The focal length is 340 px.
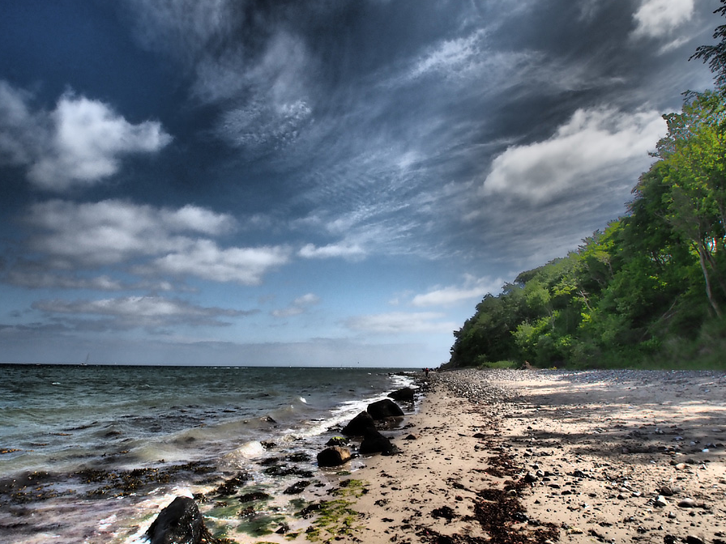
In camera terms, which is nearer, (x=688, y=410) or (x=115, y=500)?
(x=115, y=500)

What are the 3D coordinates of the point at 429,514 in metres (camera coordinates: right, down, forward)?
(1.04, 3.90, 5.54)

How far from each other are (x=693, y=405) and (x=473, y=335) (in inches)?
2821

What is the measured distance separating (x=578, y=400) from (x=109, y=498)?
1677cm

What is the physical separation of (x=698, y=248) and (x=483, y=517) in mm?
30736

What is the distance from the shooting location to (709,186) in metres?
24.9

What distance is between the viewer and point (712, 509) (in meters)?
4.35

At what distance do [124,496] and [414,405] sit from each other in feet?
63.1

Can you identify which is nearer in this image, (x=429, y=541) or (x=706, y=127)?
(x=429, y=541)

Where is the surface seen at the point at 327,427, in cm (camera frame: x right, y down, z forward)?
(-176, 754, 1656)

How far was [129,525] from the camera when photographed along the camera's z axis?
19.6ft

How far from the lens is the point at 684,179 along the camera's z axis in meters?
25.9

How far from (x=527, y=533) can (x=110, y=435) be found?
16663 millimetres

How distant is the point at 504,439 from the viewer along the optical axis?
33.1 feet

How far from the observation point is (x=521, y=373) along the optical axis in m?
41.0

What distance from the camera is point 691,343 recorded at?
23656 millimetres

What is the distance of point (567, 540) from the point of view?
166 inches

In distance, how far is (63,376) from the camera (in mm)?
68613

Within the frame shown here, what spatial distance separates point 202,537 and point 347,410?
19095 mm

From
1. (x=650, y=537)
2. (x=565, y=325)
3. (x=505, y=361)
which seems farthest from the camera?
(x=505, y=361)

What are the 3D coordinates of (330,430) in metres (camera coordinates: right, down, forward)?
(-1.51, 7.27, 15.65)

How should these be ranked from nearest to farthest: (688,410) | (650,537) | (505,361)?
(650,537)
(688,410)
(505,361)
